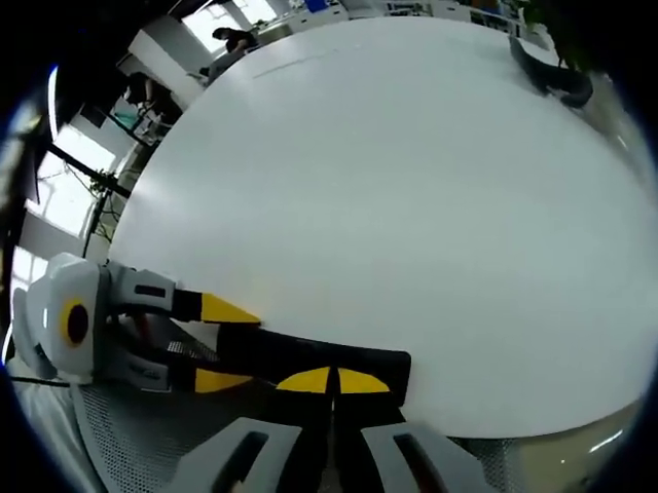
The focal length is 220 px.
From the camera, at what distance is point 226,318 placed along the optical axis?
136 millimetres

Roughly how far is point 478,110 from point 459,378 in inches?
10.49

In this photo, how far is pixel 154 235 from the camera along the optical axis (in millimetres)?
284

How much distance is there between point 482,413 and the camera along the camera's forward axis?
0.092 metres

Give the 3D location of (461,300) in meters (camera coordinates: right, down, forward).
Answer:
(0.085, 0.024, 0.122)

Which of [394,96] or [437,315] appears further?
[394,96]

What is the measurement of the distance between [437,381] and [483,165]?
17.6 cm

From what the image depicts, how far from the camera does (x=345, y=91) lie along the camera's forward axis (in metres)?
0.227

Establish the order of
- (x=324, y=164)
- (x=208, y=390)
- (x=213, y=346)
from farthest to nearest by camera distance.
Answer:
(x=324, y=164) > (x=213, y=346) > (x=208, y=390)

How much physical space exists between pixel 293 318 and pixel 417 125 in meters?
0.214

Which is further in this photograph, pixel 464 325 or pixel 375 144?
pixel 375 144

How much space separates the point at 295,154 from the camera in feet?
0.692

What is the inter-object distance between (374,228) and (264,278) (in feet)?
0.321

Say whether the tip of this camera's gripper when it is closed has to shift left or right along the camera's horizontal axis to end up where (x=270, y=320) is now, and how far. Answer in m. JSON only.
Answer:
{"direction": "left", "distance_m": 0.058}

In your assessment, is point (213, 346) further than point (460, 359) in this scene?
Yes

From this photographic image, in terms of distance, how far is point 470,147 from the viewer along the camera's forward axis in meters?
0.148

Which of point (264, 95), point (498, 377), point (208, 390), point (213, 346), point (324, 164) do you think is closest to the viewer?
point (498, 377)

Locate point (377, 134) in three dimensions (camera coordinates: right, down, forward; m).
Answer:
(0.047, -0.129, 0.184)

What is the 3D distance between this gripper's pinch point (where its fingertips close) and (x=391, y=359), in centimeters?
2.7

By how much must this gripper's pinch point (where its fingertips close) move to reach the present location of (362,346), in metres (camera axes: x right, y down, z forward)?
(0.010, 0.000, 0.008)

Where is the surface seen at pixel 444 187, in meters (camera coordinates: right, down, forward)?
(0.090, -0.060, 0.147)

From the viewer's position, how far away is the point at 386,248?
0.491 feet

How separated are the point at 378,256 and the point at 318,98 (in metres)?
0.252

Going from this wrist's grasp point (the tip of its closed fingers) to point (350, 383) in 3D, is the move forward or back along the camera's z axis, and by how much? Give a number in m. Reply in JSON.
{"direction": "back", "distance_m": 0.044}

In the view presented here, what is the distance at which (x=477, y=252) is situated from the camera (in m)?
0.126

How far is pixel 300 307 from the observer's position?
0.518 feet

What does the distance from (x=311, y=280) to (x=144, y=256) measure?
0.343 m
